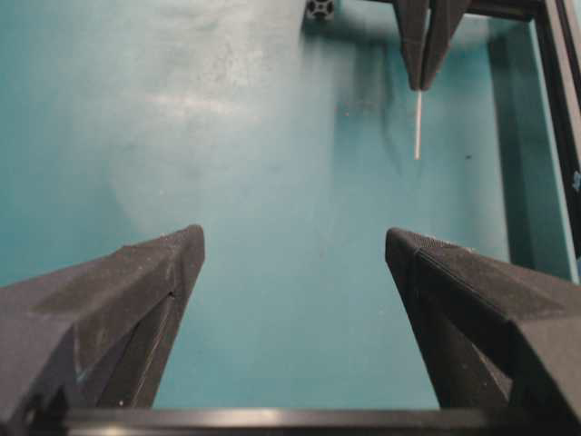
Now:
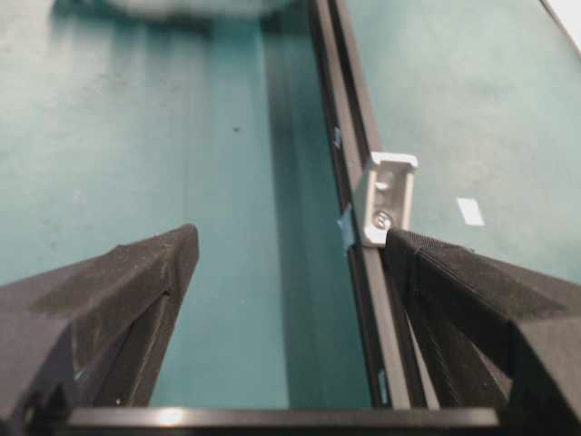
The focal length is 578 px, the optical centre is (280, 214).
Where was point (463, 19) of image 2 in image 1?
out of view
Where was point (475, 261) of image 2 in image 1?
on the gripper
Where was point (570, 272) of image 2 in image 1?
out of view
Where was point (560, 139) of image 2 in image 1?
out of view
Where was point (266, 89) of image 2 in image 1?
[495, 117]
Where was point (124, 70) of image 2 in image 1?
[367, 93]
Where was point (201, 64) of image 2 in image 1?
[434, 88]
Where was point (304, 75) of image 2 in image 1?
[531, 104]
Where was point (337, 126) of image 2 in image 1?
[576, 169]
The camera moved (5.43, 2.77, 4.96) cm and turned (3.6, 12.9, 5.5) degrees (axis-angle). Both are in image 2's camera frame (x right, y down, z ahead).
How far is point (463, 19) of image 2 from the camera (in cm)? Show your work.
Same point in image 1: out of view, so can't triangulate
Depth ~ 43.5 cm
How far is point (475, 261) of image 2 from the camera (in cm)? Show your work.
Same point in image 1: it moves with the camera, so can't triangulate
Depth ~ 12.3 cm
